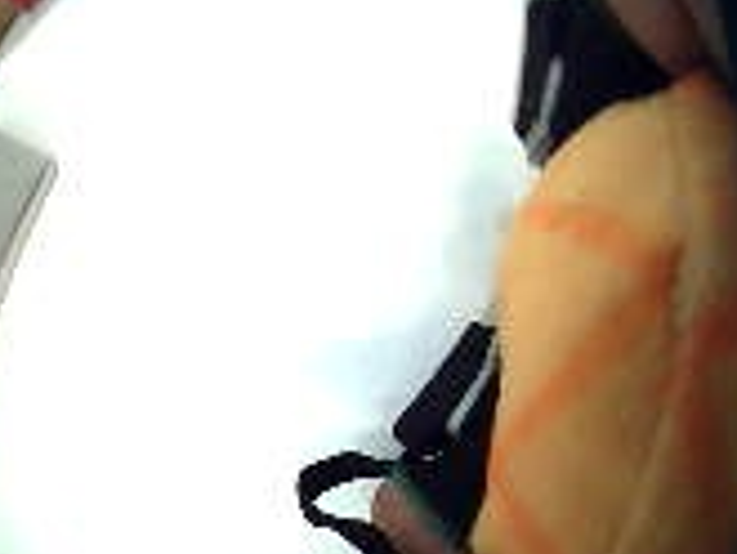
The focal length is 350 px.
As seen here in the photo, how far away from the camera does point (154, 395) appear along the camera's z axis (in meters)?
0.092

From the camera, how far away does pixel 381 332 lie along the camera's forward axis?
0.287 ft

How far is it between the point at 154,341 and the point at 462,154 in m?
0.109

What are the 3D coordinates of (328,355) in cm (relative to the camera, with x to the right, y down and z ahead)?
(-0.9, 2.0, 8.8)

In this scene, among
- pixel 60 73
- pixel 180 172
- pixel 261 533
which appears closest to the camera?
pixel 261 533

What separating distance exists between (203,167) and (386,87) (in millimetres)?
68

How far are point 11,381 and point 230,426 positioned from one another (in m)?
0.135

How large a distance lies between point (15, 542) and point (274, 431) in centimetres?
17.0

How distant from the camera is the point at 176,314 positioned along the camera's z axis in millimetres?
98

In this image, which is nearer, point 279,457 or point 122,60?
point 279,457

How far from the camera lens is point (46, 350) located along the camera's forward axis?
0.340 ft

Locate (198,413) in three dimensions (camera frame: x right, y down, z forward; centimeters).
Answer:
(-4.7, 4.1, 8.9)

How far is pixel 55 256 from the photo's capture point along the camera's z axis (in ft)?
0.378

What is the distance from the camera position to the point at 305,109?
108 mm

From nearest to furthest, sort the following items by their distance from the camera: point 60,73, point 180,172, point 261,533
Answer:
1. point 261,533
2. point 180,172
3. point 60,73

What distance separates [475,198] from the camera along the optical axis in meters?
0.091

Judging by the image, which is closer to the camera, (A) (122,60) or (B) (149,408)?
(B) (149,408)

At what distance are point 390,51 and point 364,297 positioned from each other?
8.1cm

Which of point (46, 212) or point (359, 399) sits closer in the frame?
point (359, 399)

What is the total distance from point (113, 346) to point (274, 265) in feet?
0.226

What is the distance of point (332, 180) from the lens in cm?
10.0

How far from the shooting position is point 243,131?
0.110m

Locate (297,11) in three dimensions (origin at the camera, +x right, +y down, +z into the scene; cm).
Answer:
(-1.9, -10.9, 12.1)
